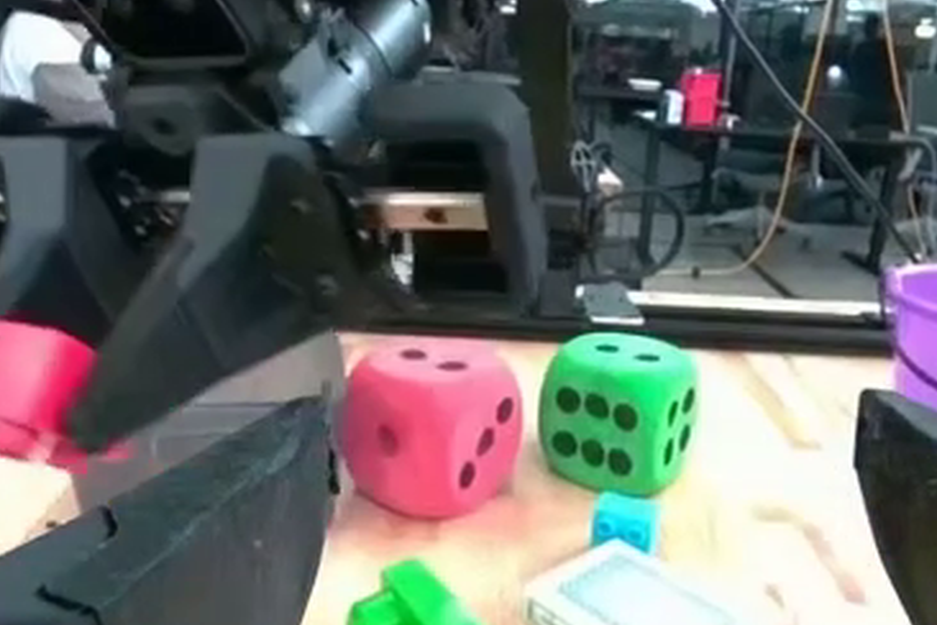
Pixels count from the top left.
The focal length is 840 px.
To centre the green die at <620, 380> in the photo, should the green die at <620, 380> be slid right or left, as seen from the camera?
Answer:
left
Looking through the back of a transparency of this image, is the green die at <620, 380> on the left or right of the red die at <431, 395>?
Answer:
left
